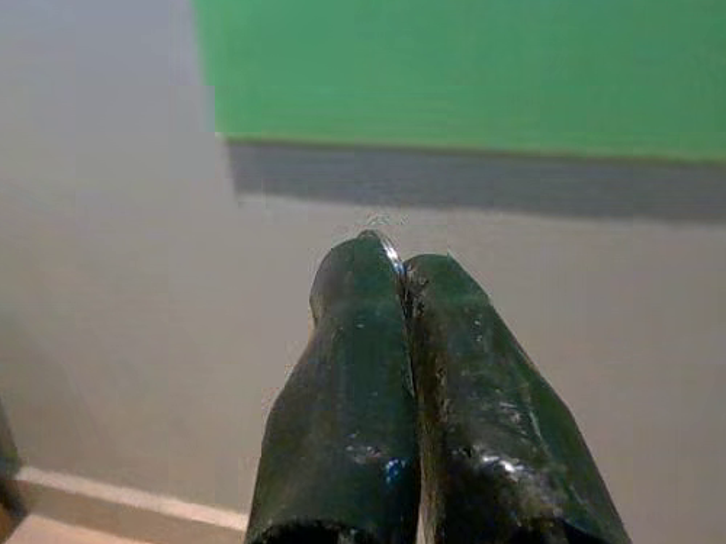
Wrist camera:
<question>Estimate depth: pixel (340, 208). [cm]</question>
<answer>45.1</answer>
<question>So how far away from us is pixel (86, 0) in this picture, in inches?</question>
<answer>16.1</answer>
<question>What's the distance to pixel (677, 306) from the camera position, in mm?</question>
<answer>434</answer>
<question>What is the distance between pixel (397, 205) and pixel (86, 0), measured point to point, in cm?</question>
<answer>27.0</answer>
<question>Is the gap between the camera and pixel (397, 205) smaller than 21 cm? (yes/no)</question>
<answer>no</answer>
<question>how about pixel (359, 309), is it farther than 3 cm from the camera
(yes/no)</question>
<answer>yes</answer>
